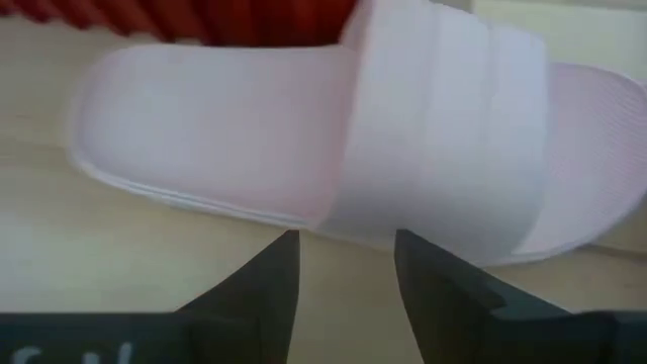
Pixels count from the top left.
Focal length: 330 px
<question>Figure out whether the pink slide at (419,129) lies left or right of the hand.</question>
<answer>Right, as far as I can tell.</answer>
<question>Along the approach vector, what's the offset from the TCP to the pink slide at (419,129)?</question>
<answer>The pink slide at (419,129): 0.013 meters.</answer>
